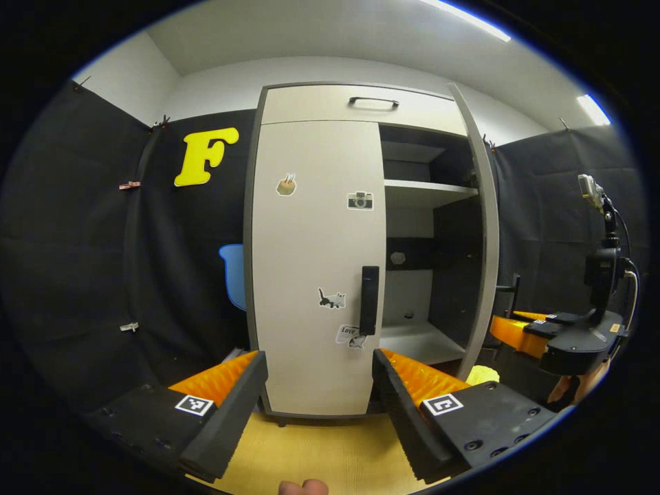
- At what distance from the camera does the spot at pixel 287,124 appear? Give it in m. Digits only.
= 0.401
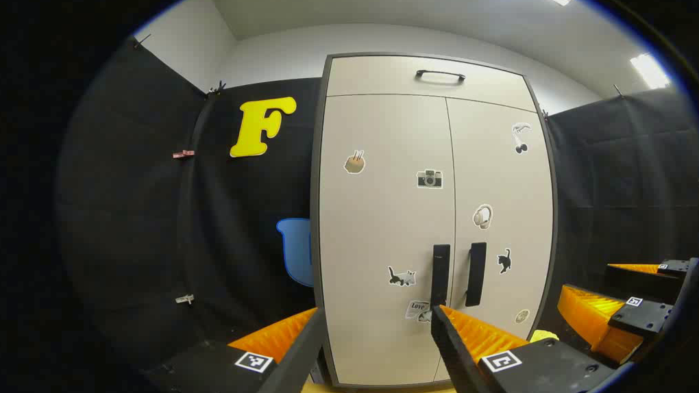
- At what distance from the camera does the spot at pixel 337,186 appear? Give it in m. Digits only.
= 0.410
